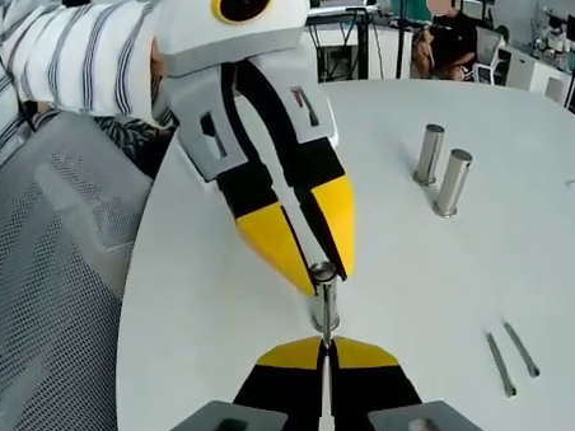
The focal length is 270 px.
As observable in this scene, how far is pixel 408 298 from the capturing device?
0.175 meters

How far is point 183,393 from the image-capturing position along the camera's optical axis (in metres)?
0.142

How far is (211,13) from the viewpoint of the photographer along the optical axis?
0.283 ft

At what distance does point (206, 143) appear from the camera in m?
0.118

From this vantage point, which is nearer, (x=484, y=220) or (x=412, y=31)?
(x=484, y=220)

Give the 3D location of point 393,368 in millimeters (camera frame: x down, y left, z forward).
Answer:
(51, -34, 75)

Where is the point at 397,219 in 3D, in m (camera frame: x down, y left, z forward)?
(0.003, -0.100, 0.232)

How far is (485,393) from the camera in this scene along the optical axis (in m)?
0.110

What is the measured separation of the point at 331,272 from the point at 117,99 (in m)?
0.198

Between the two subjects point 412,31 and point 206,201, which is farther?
point 412,31

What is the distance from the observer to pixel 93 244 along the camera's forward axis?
229 millimetres

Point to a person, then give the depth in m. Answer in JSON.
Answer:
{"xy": [450, 29], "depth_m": 1.388}

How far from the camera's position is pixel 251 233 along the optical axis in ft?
0.378

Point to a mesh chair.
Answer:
[31, 329]

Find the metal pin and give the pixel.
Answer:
(325, 291)

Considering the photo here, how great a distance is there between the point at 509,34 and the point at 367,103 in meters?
4.859

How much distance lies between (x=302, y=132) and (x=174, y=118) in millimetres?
64

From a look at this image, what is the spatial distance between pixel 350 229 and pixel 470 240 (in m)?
0.152

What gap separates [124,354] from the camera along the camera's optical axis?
0.163 m

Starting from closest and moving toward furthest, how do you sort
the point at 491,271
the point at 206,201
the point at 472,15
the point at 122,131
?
the point at 491,271, the point at 206,201, the point at 122,131, the point at 472,15
